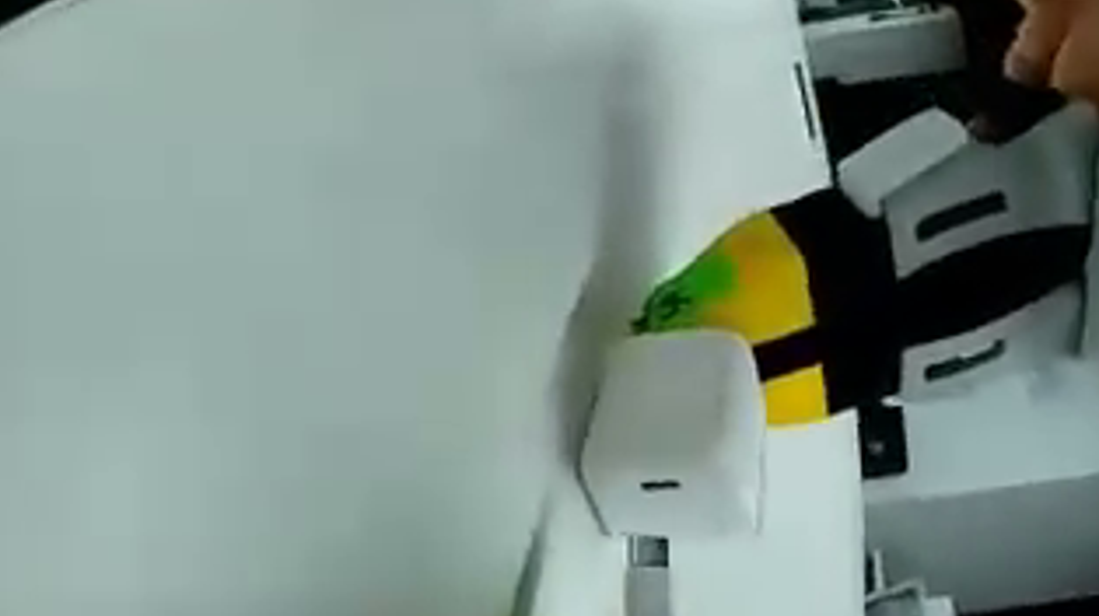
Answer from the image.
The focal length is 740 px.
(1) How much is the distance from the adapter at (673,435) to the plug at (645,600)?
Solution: 36 millimeters
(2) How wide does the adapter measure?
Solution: 37 millimeters
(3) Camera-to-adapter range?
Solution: 148 millimeters
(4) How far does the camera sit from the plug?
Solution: 124 millimeters
